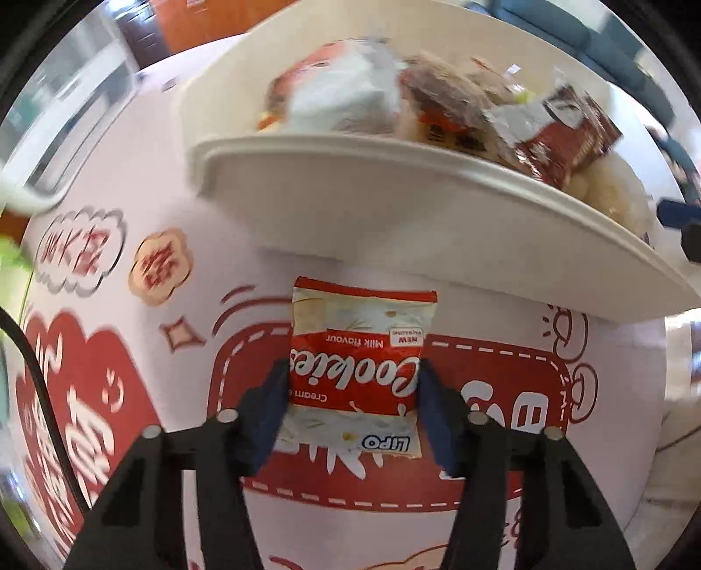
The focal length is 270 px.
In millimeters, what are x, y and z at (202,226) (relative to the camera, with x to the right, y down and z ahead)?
(-92, -44, 148)

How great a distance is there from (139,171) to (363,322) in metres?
0.234

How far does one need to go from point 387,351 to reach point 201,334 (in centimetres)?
9.8

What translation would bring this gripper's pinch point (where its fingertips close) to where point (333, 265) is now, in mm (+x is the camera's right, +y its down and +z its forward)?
(-8, -51, 9)

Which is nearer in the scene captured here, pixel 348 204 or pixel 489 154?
pixel 348 204

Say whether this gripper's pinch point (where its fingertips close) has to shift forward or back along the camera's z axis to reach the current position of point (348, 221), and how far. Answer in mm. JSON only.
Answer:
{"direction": "back", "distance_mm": 39}

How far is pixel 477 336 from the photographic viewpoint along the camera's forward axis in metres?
0.129

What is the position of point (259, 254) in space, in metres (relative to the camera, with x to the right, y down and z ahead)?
(-0.049, -0.024, 0.142)

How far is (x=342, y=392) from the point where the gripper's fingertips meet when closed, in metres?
0.017

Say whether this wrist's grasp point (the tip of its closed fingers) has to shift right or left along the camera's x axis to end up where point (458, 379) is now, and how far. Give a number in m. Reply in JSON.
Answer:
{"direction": "right", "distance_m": 0.055}

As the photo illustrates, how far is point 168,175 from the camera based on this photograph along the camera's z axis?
0.532 feet

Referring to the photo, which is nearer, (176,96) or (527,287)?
(527,287)

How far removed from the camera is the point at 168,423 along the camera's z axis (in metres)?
0.116

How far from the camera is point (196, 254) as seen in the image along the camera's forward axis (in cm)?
14.3

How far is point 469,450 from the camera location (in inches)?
2.56

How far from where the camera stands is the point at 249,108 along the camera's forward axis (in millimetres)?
104

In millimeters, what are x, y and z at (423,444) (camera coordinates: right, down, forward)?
(36, 72, 115)

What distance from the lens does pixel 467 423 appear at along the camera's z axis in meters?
0.072

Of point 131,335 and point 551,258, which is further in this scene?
point 131,335

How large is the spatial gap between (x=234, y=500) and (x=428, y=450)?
0.334 ft

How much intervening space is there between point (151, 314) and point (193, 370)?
47 millimetres

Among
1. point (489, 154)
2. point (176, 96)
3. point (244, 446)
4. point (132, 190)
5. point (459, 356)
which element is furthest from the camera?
point (176, 96)

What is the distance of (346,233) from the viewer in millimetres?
103

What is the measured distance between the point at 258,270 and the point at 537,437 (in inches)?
5.77

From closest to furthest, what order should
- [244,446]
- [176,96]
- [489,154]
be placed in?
[244,446] < [489,154] < [176,96]

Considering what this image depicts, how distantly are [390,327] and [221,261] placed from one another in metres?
0.100

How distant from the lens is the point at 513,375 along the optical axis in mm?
123
